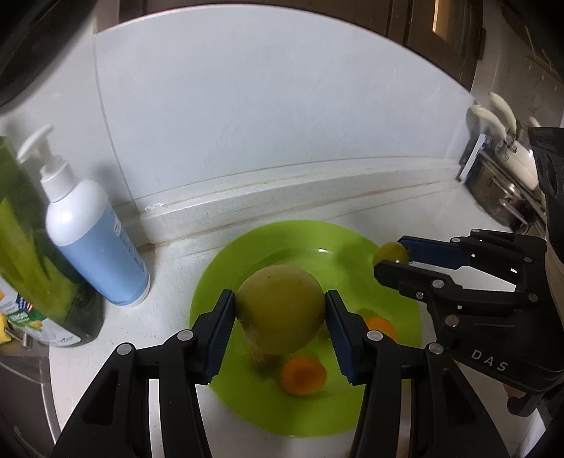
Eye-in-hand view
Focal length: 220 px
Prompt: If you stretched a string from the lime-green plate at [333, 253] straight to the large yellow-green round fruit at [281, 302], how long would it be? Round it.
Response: 15 cm.

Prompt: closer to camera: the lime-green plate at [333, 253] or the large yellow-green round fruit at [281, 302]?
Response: The large yellow-green round fruit.

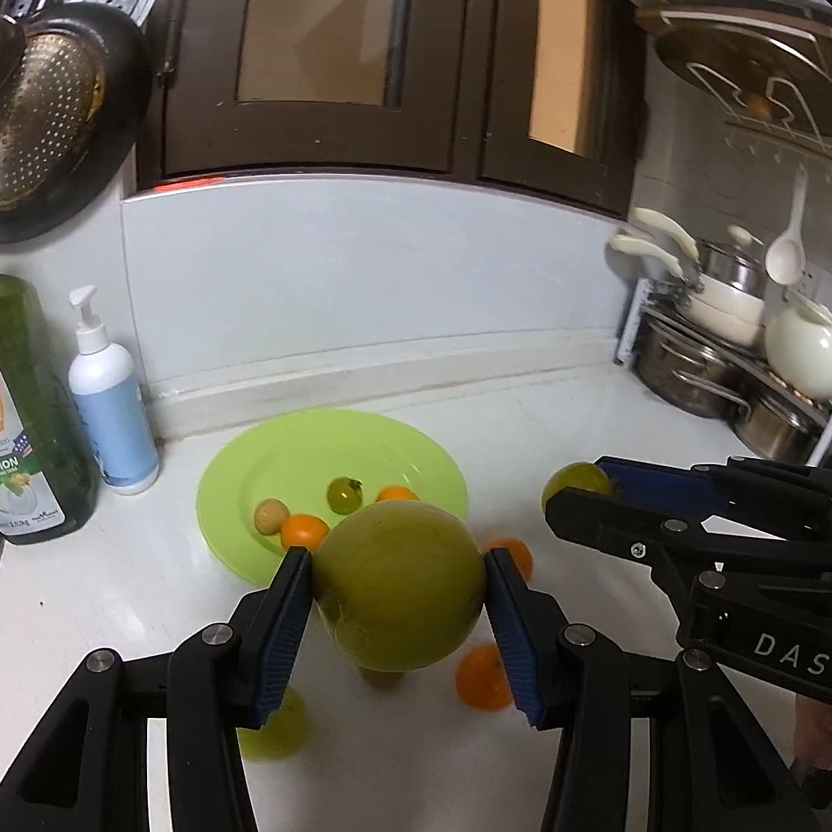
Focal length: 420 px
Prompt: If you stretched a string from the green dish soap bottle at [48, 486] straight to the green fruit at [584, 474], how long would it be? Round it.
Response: 36 cm.

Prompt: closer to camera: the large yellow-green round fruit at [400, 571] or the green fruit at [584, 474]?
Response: The large yellow-green round fruit.

